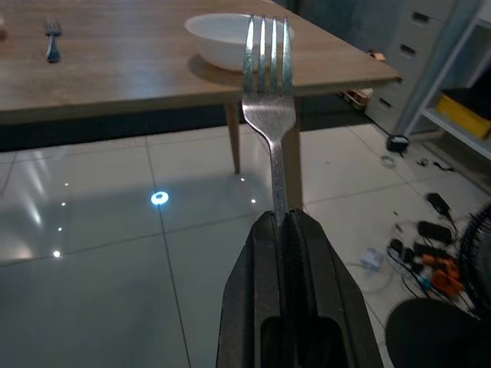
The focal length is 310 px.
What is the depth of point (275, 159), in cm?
11.4
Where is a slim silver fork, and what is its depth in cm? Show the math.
Location: (268, 107)
Endpoints: (248, 123), (294, 119)
Size in the image = √((294 - 248)² + (123 - 119)²) = 46 px
Real size ≈ 1.9 cm
Distance = focal length · real size / size in the image = 310 · 1.9 / 46 = 12.8 cm
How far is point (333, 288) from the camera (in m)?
0.070
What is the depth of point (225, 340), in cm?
6.4
